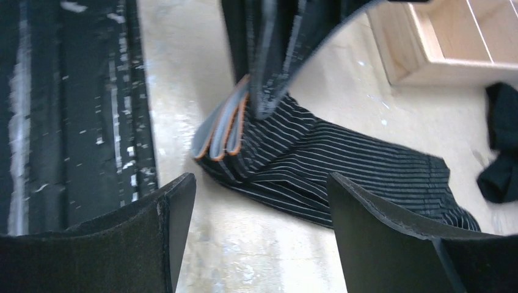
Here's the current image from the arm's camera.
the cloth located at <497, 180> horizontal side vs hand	right
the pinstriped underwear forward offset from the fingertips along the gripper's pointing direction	46 mm
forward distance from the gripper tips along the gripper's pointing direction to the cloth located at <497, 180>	81 mm
